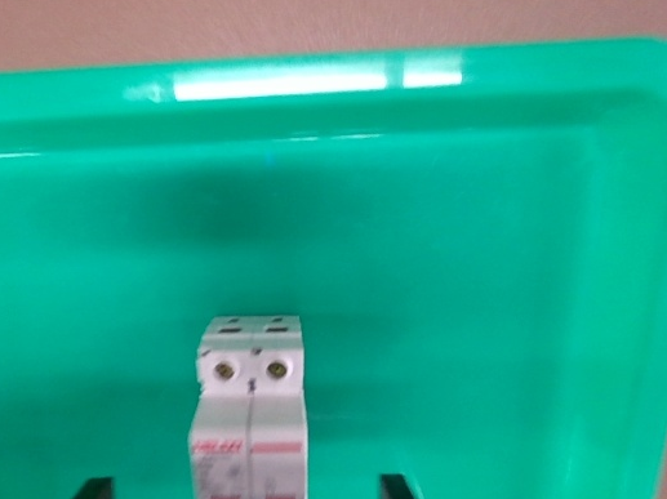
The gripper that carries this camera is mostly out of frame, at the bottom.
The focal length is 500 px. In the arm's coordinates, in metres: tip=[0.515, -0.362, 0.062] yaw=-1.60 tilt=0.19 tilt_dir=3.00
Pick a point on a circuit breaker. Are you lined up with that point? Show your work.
Circuit breaker: at (252, 441)
Going straight down, the gripper lands at: (246, 489)
Offset right in the picture ~ 0.003 m
Offset up in the picture ~ 0.020 m
Picture right, in the arm's axes = (cos(yaw), sin(yaw)) = (cos(-1.60), sin(-1.60)) = (-0.029, -1.000)
Picture up, in the arm's axes = (-sin(yaw), cos(yaw)) = (1.000, -0.029)
Move = offset right * picture right + offset up * picture up = 0.003 * (-0.029, -1.000) + 0.020 * (1.000, -0.029) = (0.020, -0.004) m
Goal = tip + move = (0.515, -0.362) + (0.020, -0.004) = (0.535, -0.366) m
Distance to move = sqrt(0.020**2 + (-0.004)**2) = 0.02040 m
Lined up (within 0.02 m)? 0.02040 >= 0.02, so no
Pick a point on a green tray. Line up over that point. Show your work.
Green tray: at (508, 254)
Going straight down, the gripper lands at: (246, 489)
Offset right in the picture ~ 0.105 m
Offset up in the picture ~ 0.064 m
Picture right, in the arm's axes = (cos(yaw), sin(yaw)) = (cos(-1.60), sin(-1.60)) = (-0.029, -1.000)
Picture up, in the arm's axes = (-sin(yaw), cos(yaw)) = (1.000, -0.029)
Move = offset right * picture right + offset up * picture up = 0.105 * (-0.029, -1.000) + 0.064 * (1.000, -0.029) = (0.061, -0.107) m
Goal = tip + move = (0.515, -0.362) + (0.061, -0.107) = (0.576, -0.469) m
Distance to move = sqrt(0.061**2 + (-0.107)**2) = 0.123 m
Already lined up (within 0.02 m)? 0.123 >= 0.02, so no
